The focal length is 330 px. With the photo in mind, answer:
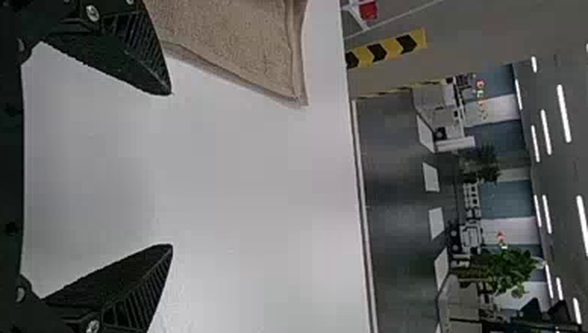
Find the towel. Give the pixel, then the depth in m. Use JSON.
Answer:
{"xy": [238, 40], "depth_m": 0.331}

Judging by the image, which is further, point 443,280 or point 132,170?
point 443,280

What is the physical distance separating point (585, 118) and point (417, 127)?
279.1 cm

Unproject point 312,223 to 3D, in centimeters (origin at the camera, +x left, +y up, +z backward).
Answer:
(-2.5, -7.4, -42.8)

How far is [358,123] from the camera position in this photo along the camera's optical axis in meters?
3.209

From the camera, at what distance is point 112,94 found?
0.219m

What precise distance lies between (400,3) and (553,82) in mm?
7253

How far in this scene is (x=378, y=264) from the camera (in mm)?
3172

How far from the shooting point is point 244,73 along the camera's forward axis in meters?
0.332

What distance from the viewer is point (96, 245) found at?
198mm

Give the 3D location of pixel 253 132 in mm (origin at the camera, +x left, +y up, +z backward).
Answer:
(42, 36, -347)

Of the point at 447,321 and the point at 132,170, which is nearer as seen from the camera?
the point at 132,170

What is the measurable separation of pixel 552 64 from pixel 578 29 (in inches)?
263.77

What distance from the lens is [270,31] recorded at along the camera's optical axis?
1.259 ft

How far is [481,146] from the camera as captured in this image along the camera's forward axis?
12.809 m

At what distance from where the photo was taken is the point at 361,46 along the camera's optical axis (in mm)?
2180

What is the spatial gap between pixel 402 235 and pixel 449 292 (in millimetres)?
3446
